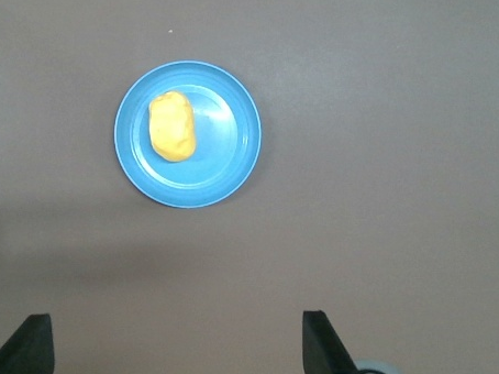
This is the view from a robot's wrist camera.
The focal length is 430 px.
Is the potato narrow enough to grasp if the fingers open to 3 cm? (Y/N)
=> N.
If the plate at (231, 163) had to go to where the potato at (172, 127) is, what would the move be in the camera's left/right, up/down and forward/back directions?
=> Left 7.8 cm; up 4.6 cm; back 4.3 cm.
